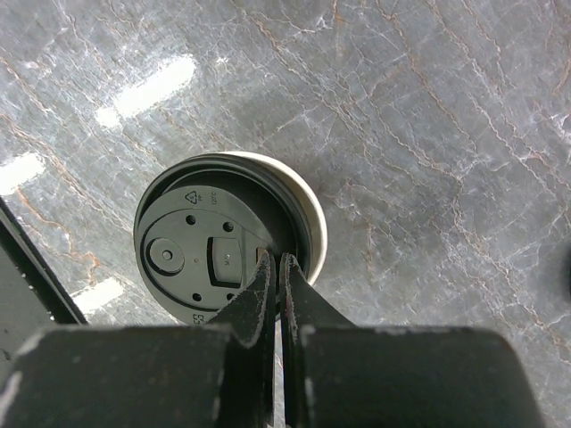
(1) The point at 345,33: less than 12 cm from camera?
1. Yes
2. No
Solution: 2
